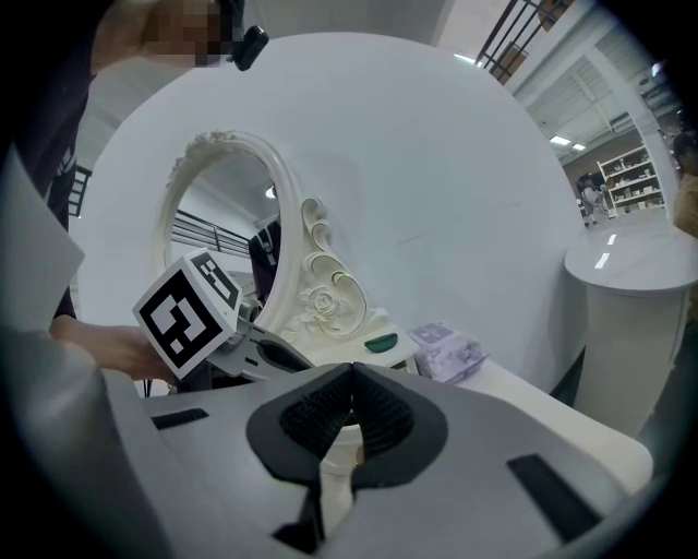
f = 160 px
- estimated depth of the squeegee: No squeegee in view
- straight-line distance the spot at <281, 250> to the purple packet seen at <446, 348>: 14.4 in
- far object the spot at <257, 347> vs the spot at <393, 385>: The spot at <257, 347>
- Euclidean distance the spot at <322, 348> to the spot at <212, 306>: 11.6 in
